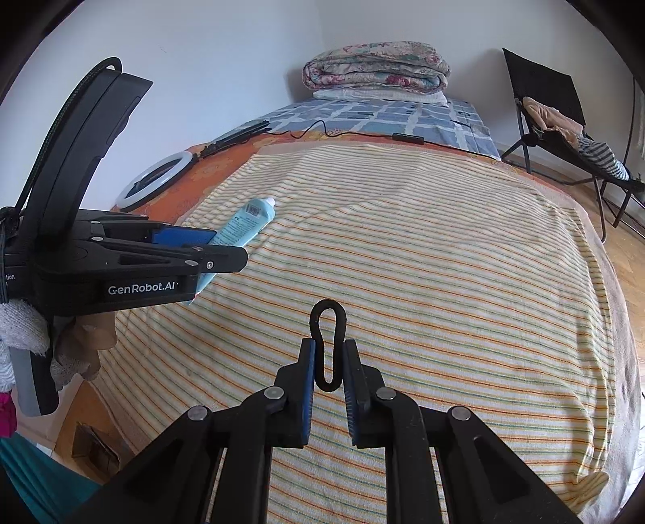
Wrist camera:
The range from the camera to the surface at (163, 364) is 18 centimeters.
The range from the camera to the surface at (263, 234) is 26 centimeters.
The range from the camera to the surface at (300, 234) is 25 centimeters.
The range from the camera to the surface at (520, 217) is 24 centimeters.
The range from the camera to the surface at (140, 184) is 52 centimeters.
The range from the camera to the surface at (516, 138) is 106 centimeters.
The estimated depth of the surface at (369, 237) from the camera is 24 centimeters.
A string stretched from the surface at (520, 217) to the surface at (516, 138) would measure 155 centimeters.
